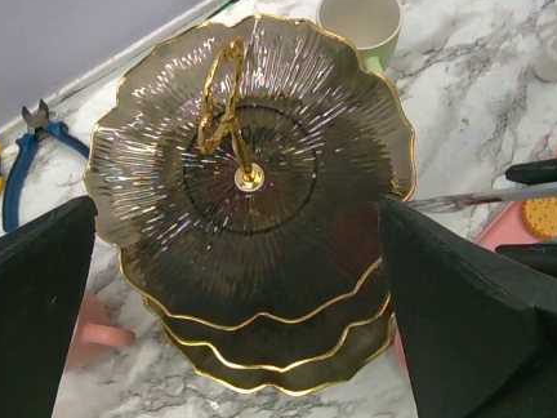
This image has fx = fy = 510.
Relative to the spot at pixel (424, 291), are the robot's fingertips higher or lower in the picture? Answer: Higher
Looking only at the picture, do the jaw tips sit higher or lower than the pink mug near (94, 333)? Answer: Higher
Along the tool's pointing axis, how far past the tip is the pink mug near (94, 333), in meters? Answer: 0.060 meters
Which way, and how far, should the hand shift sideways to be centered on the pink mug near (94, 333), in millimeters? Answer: Left 122 millimeters
